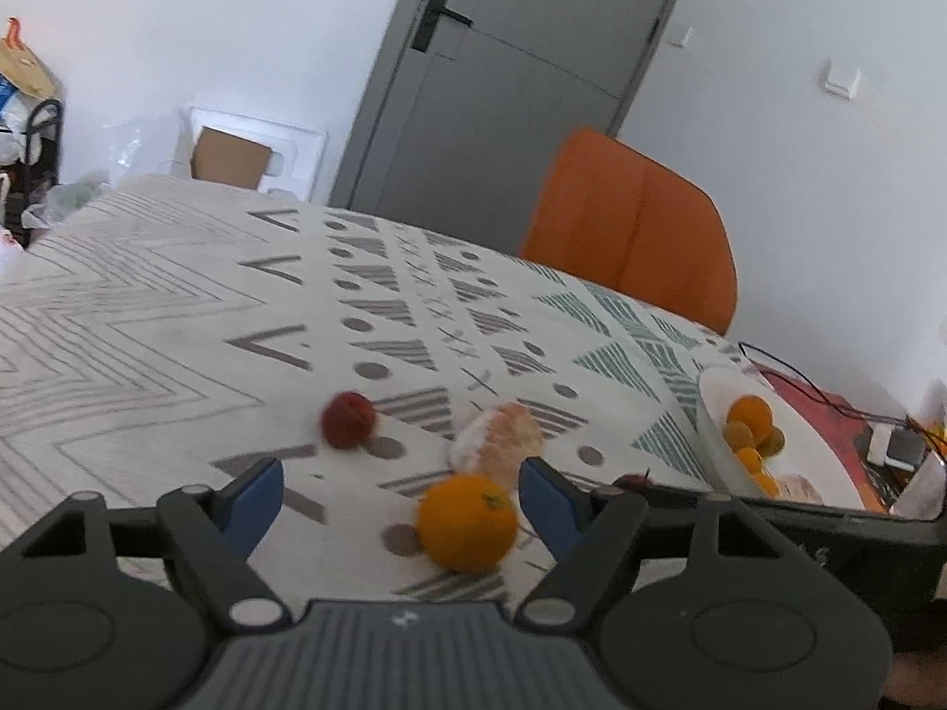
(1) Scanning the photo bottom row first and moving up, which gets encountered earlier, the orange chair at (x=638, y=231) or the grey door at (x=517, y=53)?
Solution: the orange chair
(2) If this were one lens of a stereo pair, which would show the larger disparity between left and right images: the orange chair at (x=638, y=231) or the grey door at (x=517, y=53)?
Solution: the orange chair
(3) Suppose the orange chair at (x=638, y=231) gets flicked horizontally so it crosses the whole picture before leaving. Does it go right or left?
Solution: left
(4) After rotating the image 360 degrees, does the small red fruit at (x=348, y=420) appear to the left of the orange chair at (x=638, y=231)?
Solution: yes
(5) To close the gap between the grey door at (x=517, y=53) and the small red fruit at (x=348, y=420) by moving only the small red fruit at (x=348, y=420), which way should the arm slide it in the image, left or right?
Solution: right
